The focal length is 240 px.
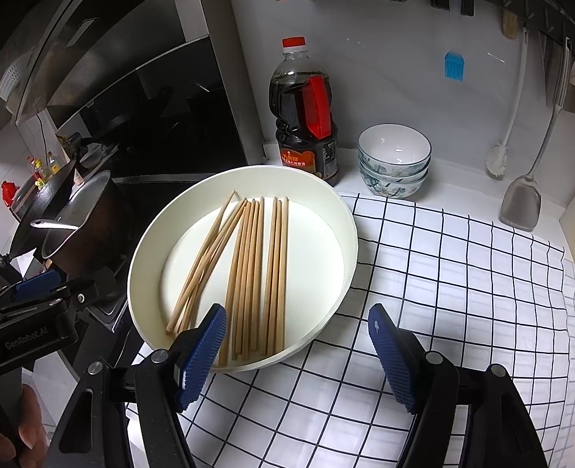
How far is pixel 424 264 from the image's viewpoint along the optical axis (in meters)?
0.292

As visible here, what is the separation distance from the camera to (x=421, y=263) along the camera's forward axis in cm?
29.4

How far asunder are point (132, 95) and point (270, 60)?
299 mm

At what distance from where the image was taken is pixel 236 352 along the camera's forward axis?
23.4 cm

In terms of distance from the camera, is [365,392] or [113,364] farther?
[113,364]

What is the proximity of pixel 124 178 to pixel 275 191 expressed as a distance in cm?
57.3

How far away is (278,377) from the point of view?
234 millimetres

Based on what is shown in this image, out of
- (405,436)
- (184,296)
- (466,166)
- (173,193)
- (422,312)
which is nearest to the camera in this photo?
(405,436)

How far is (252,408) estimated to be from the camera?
0.211 metres

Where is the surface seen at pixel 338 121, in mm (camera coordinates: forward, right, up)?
(403, 90, 207)

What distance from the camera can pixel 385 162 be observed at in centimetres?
30.2

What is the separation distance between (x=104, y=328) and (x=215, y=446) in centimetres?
28.5

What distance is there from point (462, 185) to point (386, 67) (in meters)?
0.266

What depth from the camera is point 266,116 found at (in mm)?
448

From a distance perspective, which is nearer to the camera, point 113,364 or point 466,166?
point 113,364

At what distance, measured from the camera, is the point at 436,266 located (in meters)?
0.286

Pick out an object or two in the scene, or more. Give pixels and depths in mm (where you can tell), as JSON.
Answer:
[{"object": "metal spatula", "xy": [521, 204]}, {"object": "soy sauce bottle", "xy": [304, 114], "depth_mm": 322}, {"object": "white round basin", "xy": [350, 235], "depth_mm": 253}, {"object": "checked cloth", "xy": [452, 298], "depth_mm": 253}]

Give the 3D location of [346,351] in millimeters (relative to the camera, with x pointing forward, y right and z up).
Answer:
(241, 66, -131)
